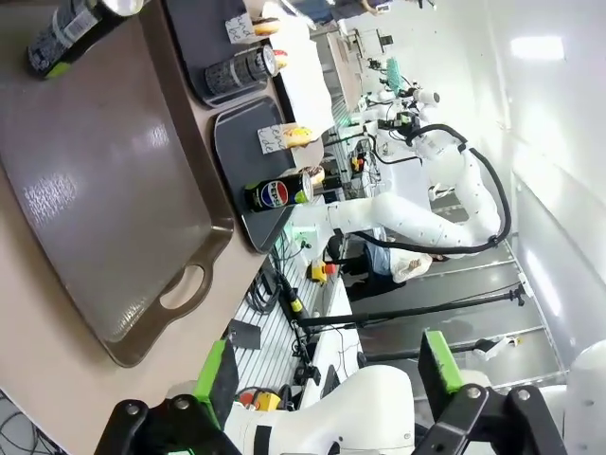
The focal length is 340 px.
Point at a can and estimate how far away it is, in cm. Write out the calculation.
Position in the image: (291, 190)
Edges: (245, 199), (311, 186)
Apparent span = sqrt((311 - 245)^2 + (199 - 186)^2) = 67 px
Actual span: about 11.7 cm
Depth = focal length * actual span / apparent span = 340 * 11.7 / 67 = 59.4 cm
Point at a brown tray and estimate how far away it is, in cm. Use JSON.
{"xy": [108, 161], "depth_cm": 31.4}
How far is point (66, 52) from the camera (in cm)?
20.4
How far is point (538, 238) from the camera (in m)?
3.104
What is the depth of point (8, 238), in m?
0.199
